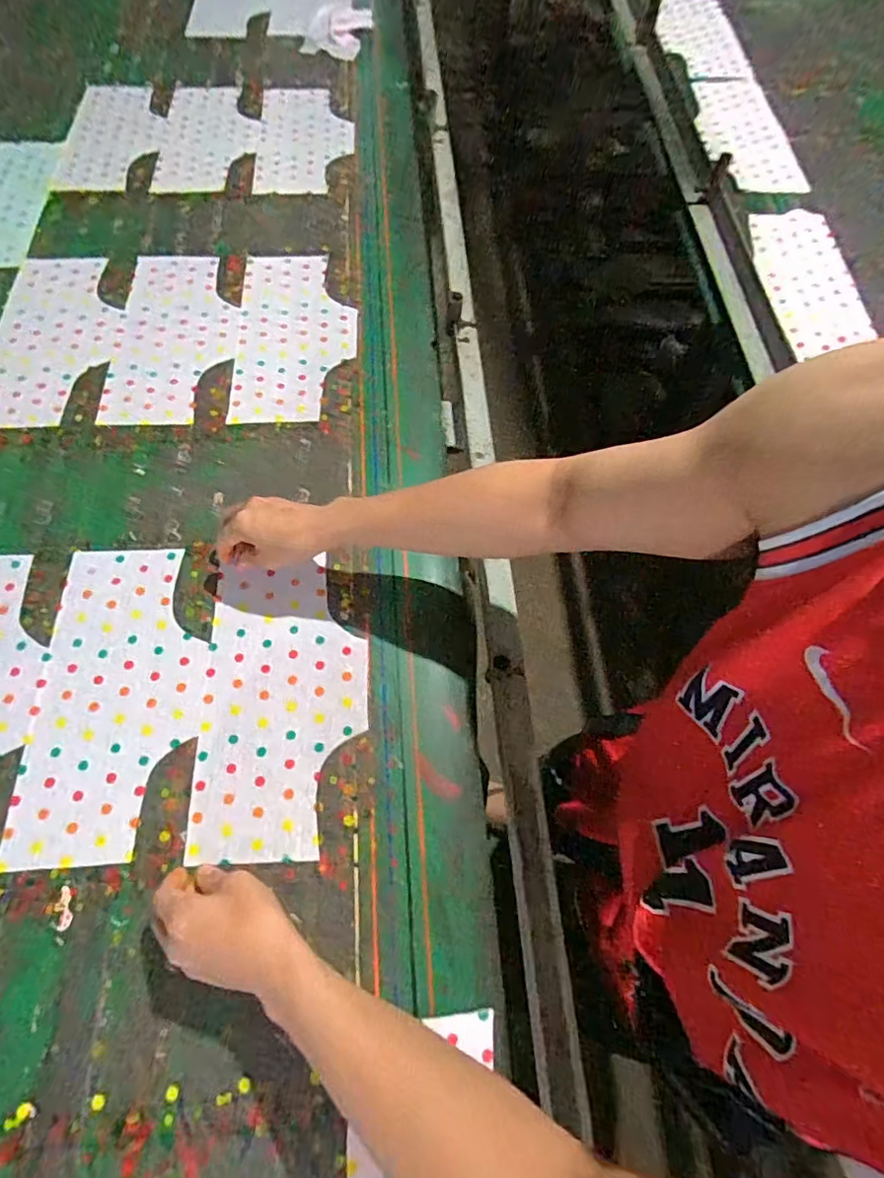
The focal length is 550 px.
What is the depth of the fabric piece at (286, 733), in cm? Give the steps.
Edges: (308, 563), (268, 863)
Physical span ≈ 31.4 cm
Span in pixels = √((308 − 268)² + (863 − 563)²) = 303 px
Distance from the camera = focal length × physical span / span in pixels = 550 × 31.4 / 303 = 57.0 cm
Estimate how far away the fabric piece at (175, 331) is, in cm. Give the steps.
Edges: (196, 257), (156, 426)
Physical span ≈ 24.3 cm
Span in pixels = √((196 − 156)² + (426 − 257)²) = 174 px
Distance from the camera = focal length × physical span / span in pixels = 550 × 24.3 / 174 = 76.8 cm
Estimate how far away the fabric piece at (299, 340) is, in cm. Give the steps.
Edges: (291, 256), (291, 423)
Physical span ≈ 23.7 cm
Span in pixels = 423 − 256 = 167 px
Distance from the camera = focal length × physical span / span in pixels = 550 × 23.7 / 167 = 78.1 cm
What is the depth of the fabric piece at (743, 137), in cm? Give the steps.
Edges: (692, 84), (809, 190)
Physical span ≈ 28.2 cm
Span in pixels = √((809 − 692)² + (190 − 84)²) = 158 px
Distance from the camera = focal length × physical span / span in pixels = 550 × 28.2 / 158 = 98.2 cm
